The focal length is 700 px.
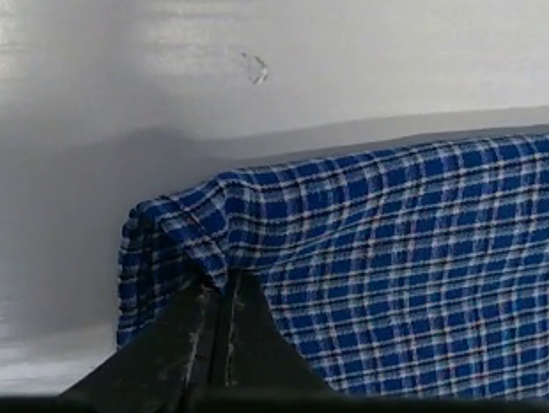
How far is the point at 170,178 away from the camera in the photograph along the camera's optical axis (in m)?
0.15

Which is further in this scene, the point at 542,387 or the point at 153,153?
the point at 542,387

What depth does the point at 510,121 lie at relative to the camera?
16.3cm

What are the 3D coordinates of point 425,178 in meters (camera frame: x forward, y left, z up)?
(0.152, -0.033, 0.006)

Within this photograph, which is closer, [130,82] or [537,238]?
[130,82]

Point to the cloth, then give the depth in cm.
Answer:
(537, 257), 16.9 cm

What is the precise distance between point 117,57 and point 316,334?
7.6 cm

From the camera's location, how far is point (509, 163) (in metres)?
0.16

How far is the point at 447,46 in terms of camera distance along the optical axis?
0.503 ft

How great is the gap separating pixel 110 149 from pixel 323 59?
48 mm

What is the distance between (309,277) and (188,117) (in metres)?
0.04

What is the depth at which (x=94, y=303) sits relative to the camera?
149 mm

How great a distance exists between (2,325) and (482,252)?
109 millimetres

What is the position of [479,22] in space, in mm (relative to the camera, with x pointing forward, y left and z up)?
(154, -45, 40)

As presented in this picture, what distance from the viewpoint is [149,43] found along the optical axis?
137mm

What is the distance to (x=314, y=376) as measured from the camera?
0.292 feet

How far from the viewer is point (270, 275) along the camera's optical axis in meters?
0.15

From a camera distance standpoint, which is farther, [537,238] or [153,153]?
[537,238]
